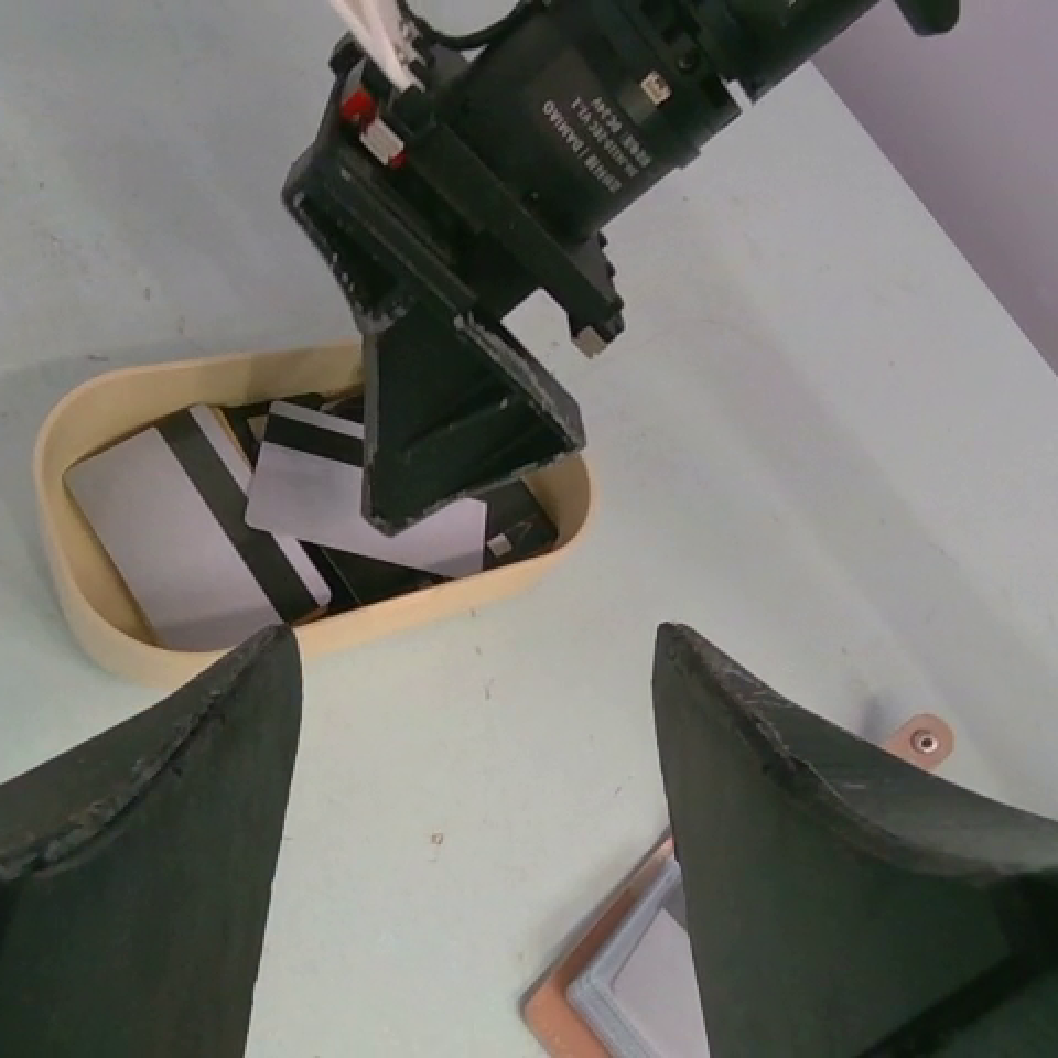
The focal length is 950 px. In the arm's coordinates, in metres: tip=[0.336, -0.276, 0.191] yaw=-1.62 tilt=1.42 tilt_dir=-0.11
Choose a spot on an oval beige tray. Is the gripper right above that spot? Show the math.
Oval beige tray: pixel (120, 402)
Spot straight below the gripper: (260, 860)
Gap right in the picture ≈ -0.069 m
Gap up in the picture ≈ 0.134 m
Picture right, in the arm's axes = (cos(yaw), sin(yaw)) = (cos(-1.62), sin(-1.62)) = (-0.049, -0.999)
Picture up, in the arm's axes = (-sin(yaw), cos(yaw)) = (0.999, -0.049)
Move = gap right · picture right + gap up · picture up = -0.069 · (-0.049, -0.999) + 0.134 · (0.999, -0.049) = (0.137, 0.062) m
Target = tip + move = (0.336, -0.276) + (0.137, 0.062) = (0.473, -0.214) m
Distance to move = √(0.137² + 0.062²) = 0.150 m
Lined up (within 0.02 m)? 0.150 ≥ 0.02, so no
